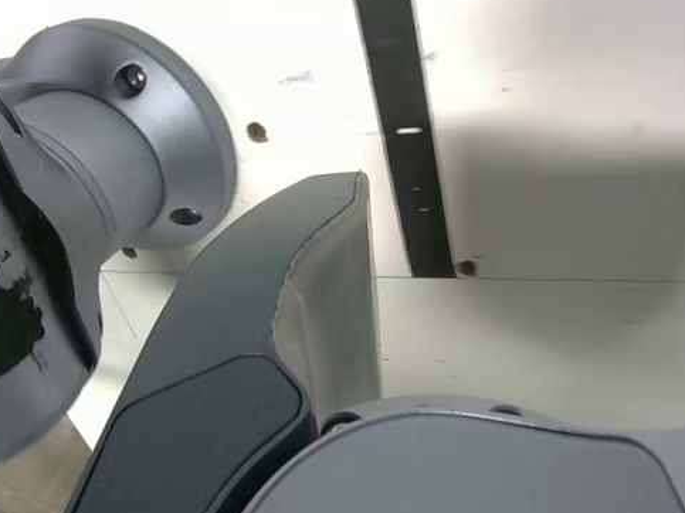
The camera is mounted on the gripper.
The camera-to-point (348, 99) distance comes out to 20.3 cm.
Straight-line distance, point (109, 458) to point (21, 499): 333.7 cm.
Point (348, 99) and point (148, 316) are 18.4 cm apart.
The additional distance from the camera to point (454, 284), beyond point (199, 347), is 15.9 cm.
